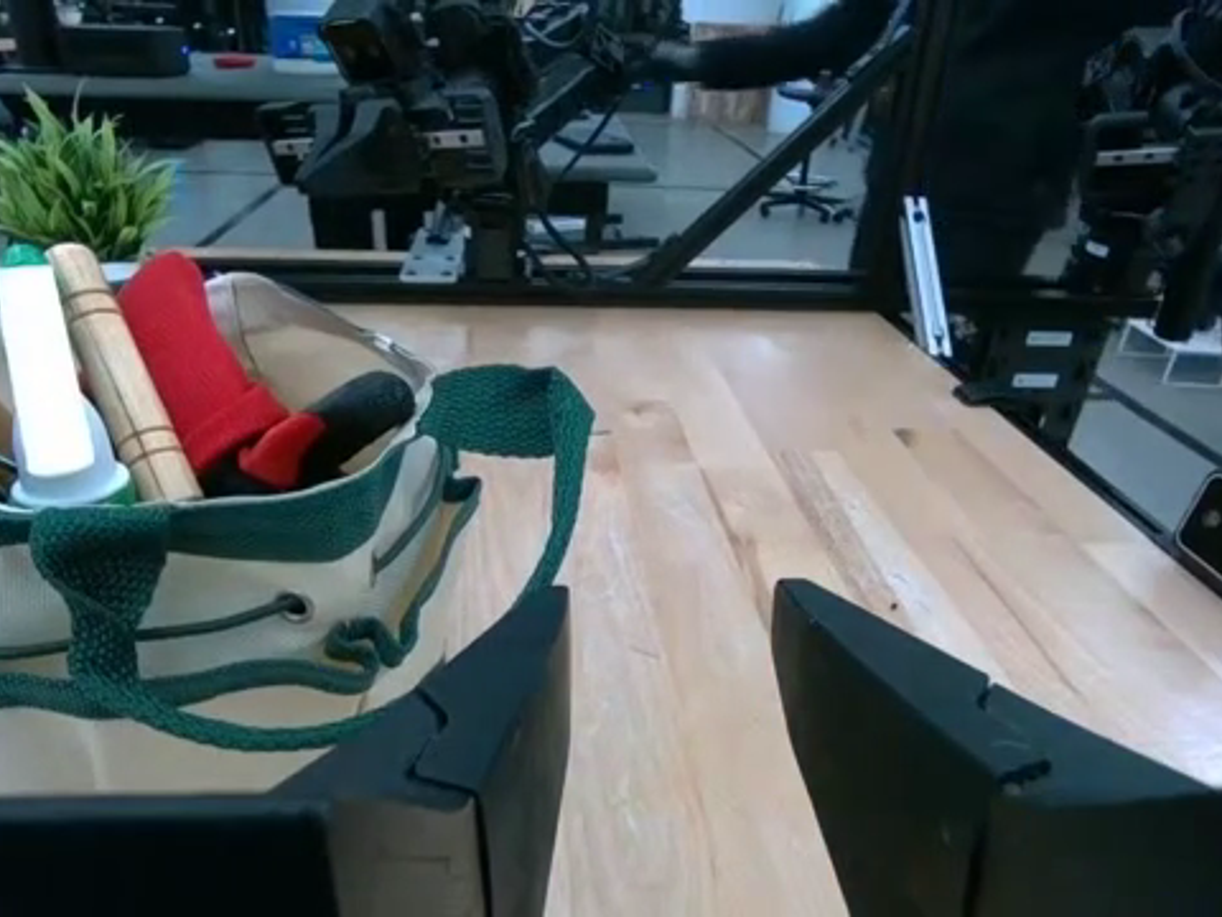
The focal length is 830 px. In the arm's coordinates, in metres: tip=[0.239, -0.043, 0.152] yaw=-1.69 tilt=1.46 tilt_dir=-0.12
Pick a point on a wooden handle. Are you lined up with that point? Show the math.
Wooden handle: pixel (105, 345)
Where the gripper would land if lowered vertically: below the image
Offset right in the image ≈ -0.152 m
Offset up in the image ≈ 0.139 m
Image right, in the arm's axes = (cos(yaw), sin(yaw)) = (cos(-1.69), sin(-1.69)) = (-0.119, -0.993)
Image up, in the arm's axes = (-sin(yaw), cos(yaw)) = (0.993, -0.119)
Move = offset right × image right + offset up × image up = -0.152 × (-0.119, -0.993) + 0.139 × (0.993, -0.119) = (0.156, 0.134) m
Target = tip + move = (0.239, -0.043) + (0.156, 0.134) = (0.395, 0.091) m
Length of the move = √(0.156² + 0.134²) = 0.206 m
Lined up (within 0.02 m)? 0.206 ≥ 0.02, so no
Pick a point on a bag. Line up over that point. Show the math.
Bag: pixel (151, 648)
Where the gripper would land if lowered vertically: below the image
Offset right in the image ≈ -0.110 m
Offset up in the image ≈ 0.062 m
Image right, in the arm's axes = (cos(yaw), sin(yaw)) = (cos(-1.69), sin(-1.69)) = (-0.119, -0.993)
Image up, in the arm's axes = (-sin(yaw), cos(yaw)) = (0.993, -0.119)
Move = offset right × image right + offset up × image up = -0.110 × (-0.119, -0.993) + 0.062 × (0.993, -0.119) = (0.075, 0.102) m
Target = tip + move = (0.239, -0.043) + (0.075, 0.102) = (0.314, 0.059) m
Length of the move = √(0.075² + 0.102²) = 0.127 m
Already lined up (within 0.02 m)? 0.127 ≥ 0.02, so no
